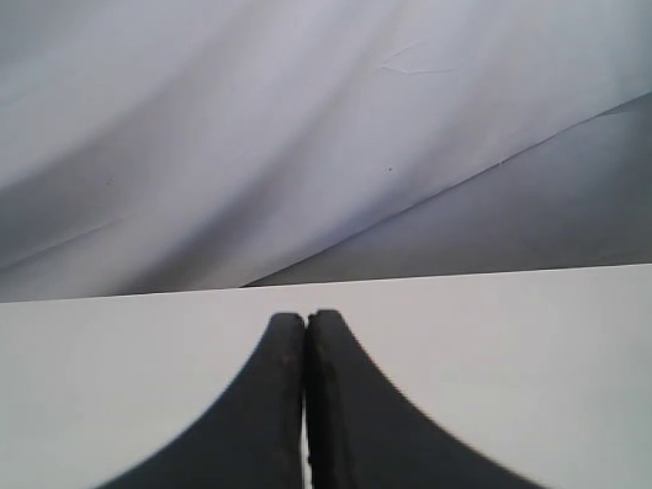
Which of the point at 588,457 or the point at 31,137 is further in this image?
the point at 31,137

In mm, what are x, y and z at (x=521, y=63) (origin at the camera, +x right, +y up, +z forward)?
(299, 278, 936)

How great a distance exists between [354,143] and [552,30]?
1.117 feet

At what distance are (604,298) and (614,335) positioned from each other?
0.075 m

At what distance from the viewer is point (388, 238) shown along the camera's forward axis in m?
1.012

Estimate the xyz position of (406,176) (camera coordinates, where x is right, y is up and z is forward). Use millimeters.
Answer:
(128, 109, 975)

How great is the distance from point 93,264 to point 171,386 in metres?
0.499

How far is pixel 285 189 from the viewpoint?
95.5 centimetres

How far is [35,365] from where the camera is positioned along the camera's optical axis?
0.570 m

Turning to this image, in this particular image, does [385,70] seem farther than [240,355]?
Yes

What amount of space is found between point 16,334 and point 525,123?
2.551 ft

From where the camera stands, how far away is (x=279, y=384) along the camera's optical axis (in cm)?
8.7

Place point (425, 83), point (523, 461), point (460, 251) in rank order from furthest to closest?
point (460, 251) > point (425, 83) > point (523, 461)

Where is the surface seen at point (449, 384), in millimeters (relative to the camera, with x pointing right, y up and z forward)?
(102, -117, 518)

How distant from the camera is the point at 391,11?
88.8 cm

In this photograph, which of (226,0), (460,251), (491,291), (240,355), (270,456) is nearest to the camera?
(270,456)

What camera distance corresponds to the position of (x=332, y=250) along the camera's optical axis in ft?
3.305

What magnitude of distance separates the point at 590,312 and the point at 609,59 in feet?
1.670

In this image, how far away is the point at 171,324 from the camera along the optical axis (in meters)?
0.629

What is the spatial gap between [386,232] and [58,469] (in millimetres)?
664

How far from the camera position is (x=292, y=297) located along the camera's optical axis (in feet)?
2.214

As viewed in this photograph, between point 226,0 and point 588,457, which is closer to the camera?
point 588,457

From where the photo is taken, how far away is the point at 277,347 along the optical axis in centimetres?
9.9
